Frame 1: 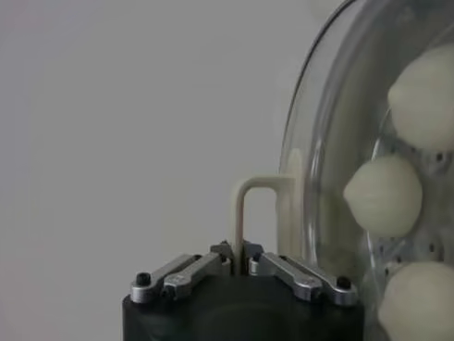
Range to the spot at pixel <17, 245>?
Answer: Depth: 53.7 cm.
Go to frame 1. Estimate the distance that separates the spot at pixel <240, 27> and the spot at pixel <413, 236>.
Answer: Straight line: 43.7 cm.
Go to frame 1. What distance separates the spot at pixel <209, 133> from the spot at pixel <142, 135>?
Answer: Roughly 12.0 cm.
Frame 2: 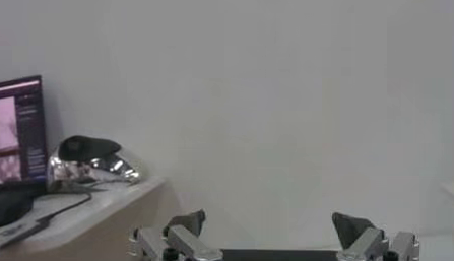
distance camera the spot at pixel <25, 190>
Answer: 76.6 cm.
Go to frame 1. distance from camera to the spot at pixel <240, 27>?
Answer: Maybe 53.8 cm.
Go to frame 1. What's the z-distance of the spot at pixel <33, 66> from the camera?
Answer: Around 52.8 cm.
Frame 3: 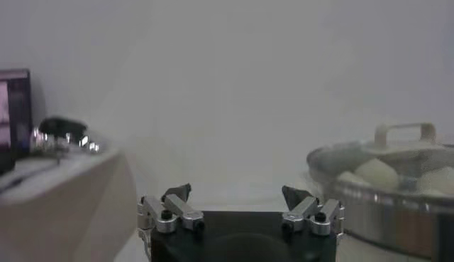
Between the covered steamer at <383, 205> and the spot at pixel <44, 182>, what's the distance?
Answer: Best guess: 58.3 cm.
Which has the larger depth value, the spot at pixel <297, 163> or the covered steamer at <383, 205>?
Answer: The spot at pixel <297, 163> is the farther one.
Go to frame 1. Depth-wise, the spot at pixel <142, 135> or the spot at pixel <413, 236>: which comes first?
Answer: The spot at pixel <413, 236> is closest.
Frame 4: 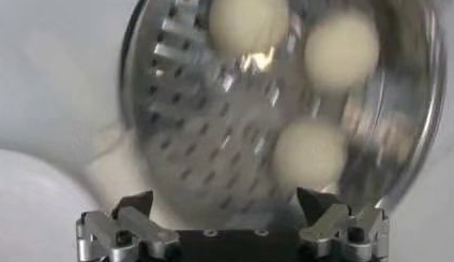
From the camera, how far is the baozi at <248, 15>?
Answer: Somewhere near 30.8 cm.
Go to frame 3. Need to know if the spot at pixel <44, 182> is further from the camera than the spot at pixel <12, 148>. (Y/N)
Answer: N
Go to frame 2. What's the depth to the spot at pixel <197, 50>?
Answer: It's 72.6 cm away.
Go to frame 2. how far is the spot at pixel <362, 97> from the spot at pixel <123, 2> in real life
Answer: I'd say 55.3 cm.
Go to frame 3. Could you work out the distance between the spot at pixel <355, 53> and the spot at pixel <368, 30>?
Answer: Straight line: 7.0 cm.
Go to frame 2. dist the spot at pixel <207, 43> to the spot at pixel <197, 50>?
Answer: It comes to 2.7 cm.
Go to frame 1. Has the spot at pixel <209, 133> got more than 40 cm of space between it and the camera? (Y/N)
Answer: Y
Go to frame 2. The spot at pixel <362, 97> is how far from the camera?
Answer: The depth is 65.0 cm.
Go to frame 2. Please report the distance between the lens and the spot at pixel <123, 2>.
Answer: Roughly 76.0 cm.
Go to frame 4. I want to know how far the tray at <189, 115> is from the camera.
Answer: About 33.4 cm from the camera.
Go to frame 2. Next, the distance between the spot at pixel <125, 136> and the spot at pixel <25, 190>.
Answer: It's about 23.9 cm.
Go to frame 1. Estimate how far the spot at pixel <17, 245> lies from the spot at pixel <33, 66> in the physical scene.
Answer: My estimate is 31.9 cm.
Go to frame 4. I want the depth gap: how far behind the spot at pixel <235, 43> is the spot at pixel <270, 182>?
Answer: 5.9 cm behind.
